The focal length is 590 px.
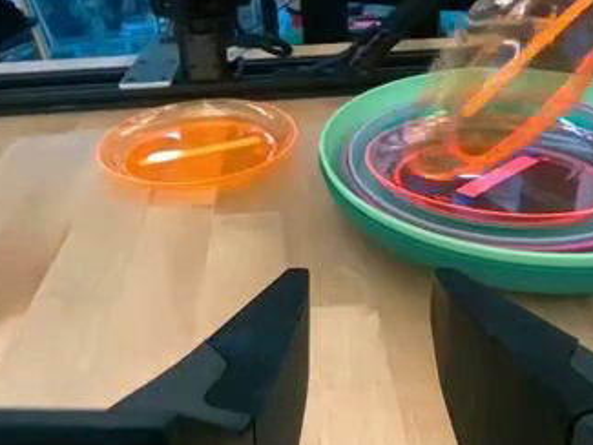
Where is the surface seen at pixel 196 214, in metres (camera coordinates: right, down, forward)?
(-0.067, -0.006, 0.396)

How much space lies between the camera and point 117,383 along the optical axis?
0.913ft

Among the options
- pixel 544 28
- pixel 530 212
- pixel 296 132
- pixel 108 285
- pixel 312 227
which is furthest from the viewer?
pixel 296 132

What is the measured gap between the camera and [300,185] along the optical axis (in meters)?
0.422

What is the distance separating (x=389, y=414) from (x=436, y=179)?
0.152 metres

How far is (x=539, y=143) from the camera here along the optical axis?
0.380 metres

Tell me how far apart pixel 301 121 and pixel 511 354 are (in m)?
0.456

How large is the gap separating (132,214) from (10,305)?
99 millimetres

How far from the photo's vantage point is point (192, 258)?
357mm

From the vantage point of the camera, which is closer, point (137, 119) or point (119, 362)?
point (119, 362)

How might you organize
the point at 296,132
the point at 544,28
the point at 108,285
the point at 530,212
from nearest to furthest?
the point at 544,28, the point at 530,212, the point at 108,285, the point at 296,132

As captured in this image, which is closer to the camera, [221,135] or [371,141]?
[371,141]

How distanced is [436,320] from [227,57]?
1.640 ft

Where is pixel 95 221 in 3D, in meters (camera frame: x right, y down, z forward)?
(-0.133, -0.001, 0.396)

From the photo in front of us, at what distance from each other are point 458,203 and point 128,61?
1.476ft

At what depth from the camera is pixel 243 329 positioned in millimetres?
79

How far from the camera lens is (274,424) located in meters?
0.069

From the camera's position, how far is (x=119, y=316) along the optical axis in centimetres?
31.7

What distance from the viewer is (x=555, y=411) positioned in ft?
0.205

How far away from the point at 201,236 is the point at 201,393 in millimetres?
316

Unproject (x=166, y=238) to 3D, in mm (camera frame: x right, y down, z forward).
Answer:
(-81, 9, 375)

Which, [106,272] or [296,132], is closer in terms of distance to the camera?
[106,272]

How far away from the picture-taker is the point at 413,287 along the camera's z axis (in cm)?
32.3
